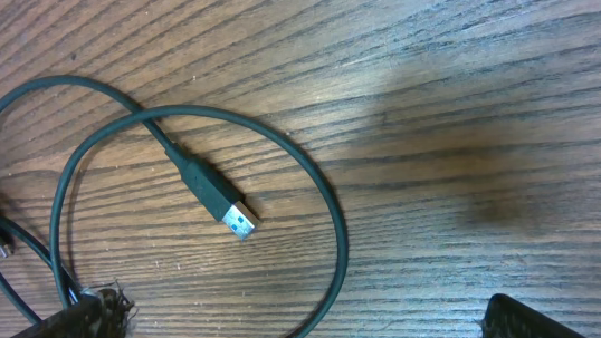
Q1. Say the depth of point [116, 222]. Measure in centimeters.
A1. roughly 18.1 centimeters

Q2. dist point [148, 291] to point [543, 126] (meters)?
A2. roughly 0.185 meters

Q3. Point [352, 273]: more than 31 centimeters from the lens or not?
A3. no

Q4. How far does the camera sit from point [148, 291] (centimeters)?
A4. roughly 18.3 centimeters

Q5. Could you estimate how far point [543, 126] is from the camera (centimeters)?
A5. roughly 11.0 centimeters

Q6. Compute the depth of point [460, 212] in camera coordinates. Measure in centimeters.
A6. roughly 12.3 centimeters

